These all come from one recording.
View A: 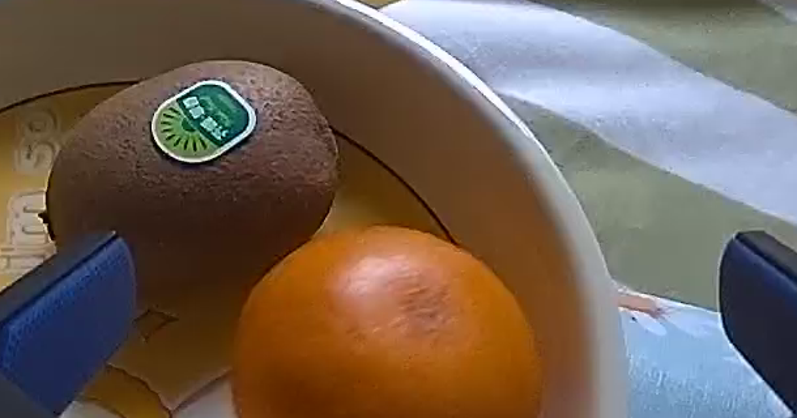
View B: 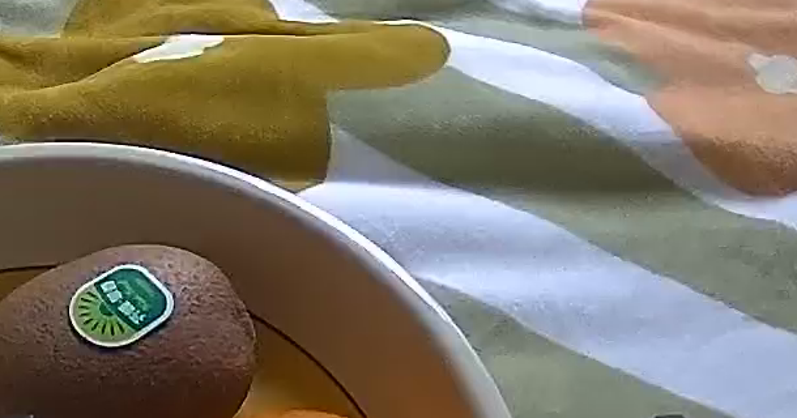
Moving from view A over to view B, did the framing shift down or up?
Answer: up
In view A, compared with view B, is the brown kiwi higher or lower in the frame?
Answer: higher
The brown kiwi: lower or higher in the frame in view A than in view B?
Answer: higher
